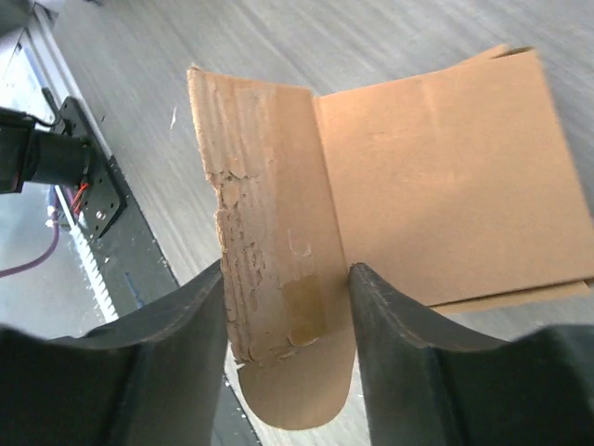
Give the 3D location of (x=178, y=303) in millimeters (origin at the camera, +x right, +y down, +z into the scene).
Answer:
(-31, 21, 95)

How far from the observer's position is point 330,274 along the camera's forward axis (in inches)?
5.71

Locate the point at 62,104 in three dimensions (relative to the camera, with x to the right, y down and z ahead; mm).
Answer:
(-322, -161, 490)

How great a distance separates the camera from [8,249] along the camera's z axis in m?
0.585

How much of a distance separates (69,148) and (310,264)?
1.332 feet

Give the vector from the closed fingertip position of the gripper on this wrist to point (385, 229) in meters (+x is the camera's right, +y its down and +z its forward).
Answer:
(0.040, -0.015, 0.005)

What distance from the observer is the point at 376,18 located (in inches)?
10.30

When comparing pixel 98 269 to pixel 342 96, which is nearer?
pixel 342 96

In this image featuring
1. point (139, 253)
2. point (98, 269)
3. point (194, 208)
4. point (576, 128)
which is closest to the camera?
point (576, 128)

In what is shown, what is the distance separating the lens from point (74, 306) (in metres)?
0.468

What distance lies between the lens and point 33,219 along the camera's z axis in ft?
1.773

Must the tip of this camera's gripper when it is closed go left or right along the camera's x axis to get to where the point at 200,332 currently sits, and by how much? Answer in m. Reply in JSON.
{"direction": "left", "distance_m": 0.024}

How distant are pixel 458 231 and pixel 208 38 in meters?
0.315

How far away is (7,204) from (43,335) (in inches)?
9.34

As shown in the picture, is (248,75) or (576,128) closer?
(576,128)

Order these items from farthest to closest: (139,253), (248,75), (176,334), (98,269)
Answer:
1. (98,269)
2. (139,253)
3. (248,75)
4. (176,334)

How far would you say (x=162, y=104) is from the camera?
0.388 metres

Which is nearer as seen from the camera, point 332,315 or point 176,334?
point 176,334

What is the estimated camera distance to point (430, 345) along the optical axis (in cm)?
6.2

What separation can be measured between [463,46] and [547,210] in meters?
0.136

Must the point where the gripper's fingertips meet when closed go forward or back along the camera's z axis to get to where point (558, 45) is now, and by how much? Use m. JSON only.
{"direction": "forward", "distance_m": 0.054}

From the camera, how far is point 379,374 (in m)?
0.098

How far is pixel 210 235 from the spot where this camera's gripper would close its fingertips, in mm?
211

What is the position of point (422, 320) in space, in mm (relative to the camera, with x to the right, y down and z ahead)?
(29, 23, 85)

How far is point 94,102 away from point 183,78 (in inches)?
6.69

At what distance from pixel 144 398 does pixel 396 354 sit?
5.2 centimetres

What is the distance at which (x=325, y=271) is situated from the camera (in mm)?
143
